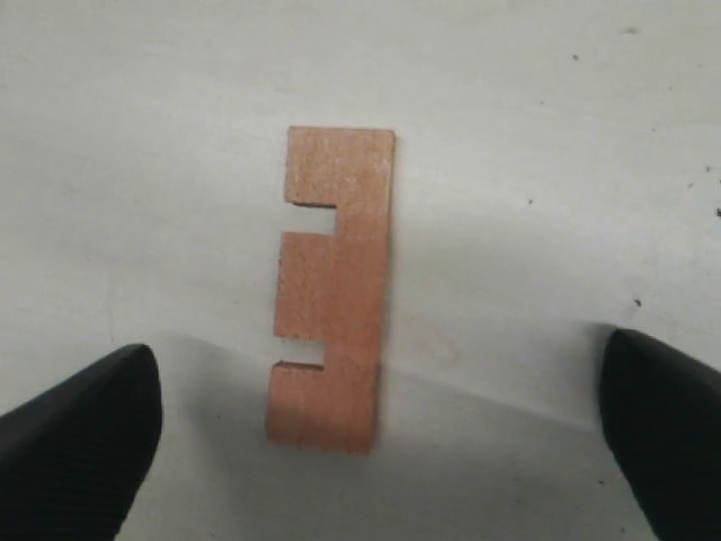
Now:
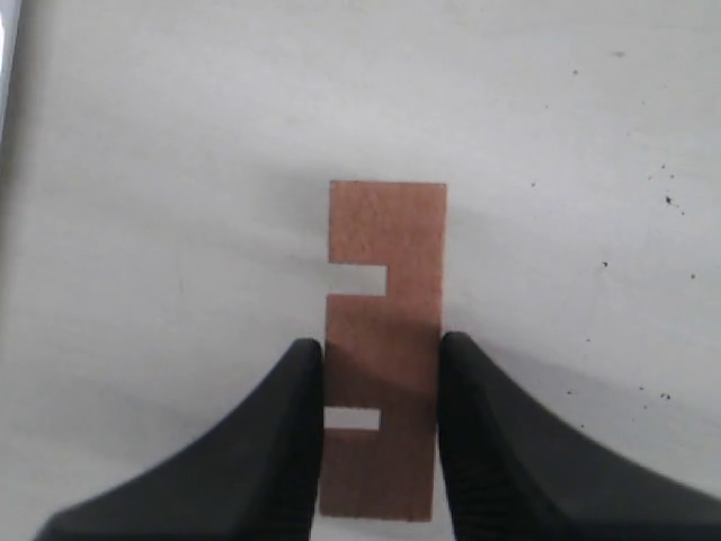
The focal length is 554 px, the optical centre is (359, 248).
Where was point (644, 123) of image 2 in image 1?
[676, 115]
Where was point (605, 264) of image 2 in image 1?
[637, 302]
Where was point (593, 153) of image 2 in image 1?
[608, 157]
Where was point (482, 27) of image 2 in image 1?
[455, 14]
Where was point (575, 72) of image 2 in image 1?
[576, 58]
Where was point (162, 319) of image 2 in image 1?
hidden
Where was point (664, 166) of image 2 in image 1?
[708, 169]
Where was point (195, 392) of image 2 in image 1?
hidden
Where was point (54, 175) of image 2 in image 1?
out of view
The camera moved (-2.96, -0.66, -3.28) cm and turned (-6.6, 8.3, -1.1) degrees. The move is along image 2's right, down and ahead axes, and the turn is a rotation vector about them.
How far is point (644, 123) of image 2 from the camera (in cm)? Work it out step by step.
Match in image 1: (676, 115)
Lens distortion: small
With the camera's turn undone = (676, 115) rotated by (6.6, -8.3, 1.1) degrees = (588, 62)
Shift in y = 62 − 123 = -61 px
Pixels from centre = 62 − 248 = -186 px
Depth = (focal length × move down − pixels from centre × move ahead) / shift = (554 × (-0.66) − (-186) × (-3.28)) / (-61) = (-365.64 − 610.08) / (-61) = -975.72 / (-61) = 16.0 cm
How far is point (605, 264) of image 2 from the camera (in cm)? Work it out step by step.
Match in image 1: (637, 302)
Lens distortion: small
With the camera's turn undone = (637, 302) rotated by (6.6, -8.3, 1.1) degrees = (541, 241)
Shift in x = 541 − 605 = -64 px
Pixels from centre = 541 − 359 = 182 px
Depth = (focal length × move right − pixels from centre × move ahead) / shift = (554 × (-2.96) − 182 × (-3.28)) / (-64) = (-1639.84 − (-596.96)) / (-64) = -1042.88 / (-64) = 16.3 cm
